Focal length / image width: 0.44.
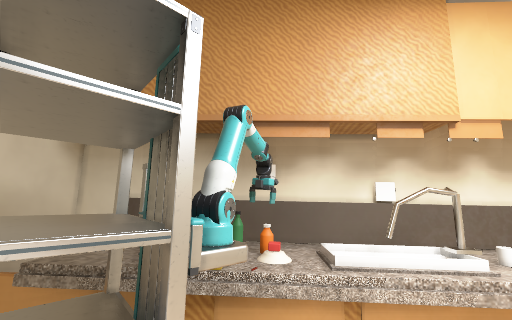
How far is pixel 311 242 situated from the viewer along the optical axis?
1591 mm

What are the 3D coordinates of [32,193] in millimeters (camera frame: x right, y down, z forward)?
(-1372, 206, 1439)

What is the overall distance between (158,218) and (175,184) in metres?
0.179

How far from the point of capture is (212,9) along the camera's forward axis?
1575 millimetres

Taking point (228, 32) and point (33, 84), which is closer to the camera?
point (33, 84)

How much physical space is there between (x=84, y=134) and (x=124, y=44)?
279 mm

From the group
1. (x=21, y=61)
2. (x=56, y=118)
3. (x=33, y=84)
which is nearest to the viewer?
(x=21, y=61)

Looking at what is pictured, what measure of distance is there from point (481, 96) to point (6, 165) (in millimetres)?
2753

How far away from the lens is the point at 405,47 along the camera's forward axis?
1457 millimetres

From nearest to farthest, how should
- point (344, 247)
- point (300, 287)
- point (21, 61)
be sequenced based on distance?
point (21, 61)
point (300, 287)
point (344, 247)

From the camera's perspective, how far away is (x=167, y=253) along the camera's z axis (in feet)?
1.497

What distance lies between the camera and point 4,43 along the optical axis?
0.637 m

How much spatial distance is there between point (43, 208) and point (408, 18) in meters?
2.632

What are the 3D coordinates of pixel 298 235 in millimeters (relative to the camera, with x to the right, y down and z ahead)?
(291, 516, 1603)

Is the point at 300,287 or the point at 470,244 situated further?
the point at 470,244

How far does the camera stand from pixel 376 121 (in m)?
1.387

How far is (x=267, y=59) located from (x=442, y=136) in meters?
1.381

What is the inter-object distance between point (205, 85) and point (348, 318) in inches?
56.37

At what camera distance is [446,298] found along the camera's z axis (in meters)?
0.910

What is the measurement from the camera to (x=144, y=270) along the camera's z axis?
2.037 feet

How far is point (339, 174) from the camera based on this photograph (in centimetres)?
169.9

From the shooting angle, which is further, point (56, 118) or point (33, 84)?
point (56, 118)

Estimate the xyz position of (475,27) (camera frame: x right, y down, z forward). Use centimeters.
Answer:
(137.4, -83.0, 146.7)
